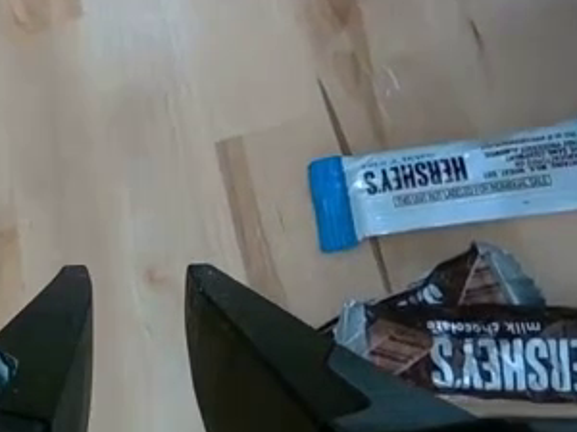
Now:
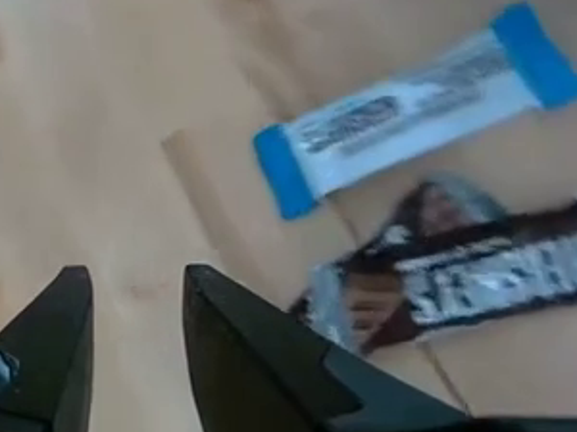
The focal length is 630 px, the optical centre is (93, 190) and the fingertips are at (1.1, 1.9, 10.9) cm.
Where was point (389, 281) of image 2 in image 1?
[415, 336]
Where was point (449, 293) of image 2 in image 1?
[473, 364]
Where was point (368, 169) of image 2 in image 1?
[418, 224]
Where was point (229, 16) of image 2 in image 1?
[317, 39]
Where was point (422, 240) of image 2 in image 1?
[454, 306]
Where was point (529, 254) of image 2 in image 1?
[559, 347]
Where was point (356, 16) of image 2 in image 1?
[445, 72]
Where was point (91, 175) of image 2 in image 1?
[137, 156]
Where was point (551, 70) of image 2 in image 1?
out of view
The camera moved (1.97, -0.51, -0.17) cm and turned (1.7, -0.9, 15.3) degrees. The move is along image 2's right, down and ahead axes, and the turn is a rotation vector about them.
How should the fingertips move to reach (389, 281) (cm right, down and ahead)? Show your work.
Same point in image 1: (415, 336)
Lens distortion: small
With the camera's turn undone = (415, 336) rotated by (-1.7, 0.9, -15.3) degrees = (459, 264)
Shift in x = 459 - 389 = 70 px
Pixels from centre = 459 - 93 = 366 px
Depth = (focal length * move right - pixels from centre * move ahead) / shift = (630 * 1.97 - 366 * (-0.17)) / 70 = (1241.1 - (-62.22)) / 70 = 1303.32 / 70 = 18.6 cm
Right of the camera = (x - centre x) * depth / focal length = (389 - 93) * 18.6 / 630 = 8.7 cm
Down from the camera = (y - centre y) * depth / focal length = (281 - 190) * 18.6 / 630 = 2.7 cm
Offset = (right, down, depth) - fingertips = (8.7, 2.7, 18.6) - (1.1, 1.9, 10.9) = (7.6, 0.8, 7.7) cm
Between the fingers? no
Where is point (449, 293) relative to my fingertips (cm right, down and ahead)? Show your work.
Same point in image 1: (473, 364)
Lens distortion: small
With the camera's turn undone = (473, 364) rotated by (-1.7, 0.9, -15.3) degrees = (525, 276)
Shift in x = 525 - 449 = 76 px
Pixels from centre = 525 - 93 = 432 px
Depth = (focal length * move right - pixels from centre * move ahead) / shift = (630 * 1.97 - 432 * (-0.17)) / 76 = (1241.1 - (-73.44)) / 76 = 1314.54 / 76 = 17.3 cm
Right of the camera: about 10.0 cm
Down from the camera: about 2.9 cm
Offset = (right, down, depth) - fingertips = (10.0, 2.9, 17.3) - (1.1, 1.9, 10.9) = (8.9, 1.0, 6.4) cm
Between the fingers? no
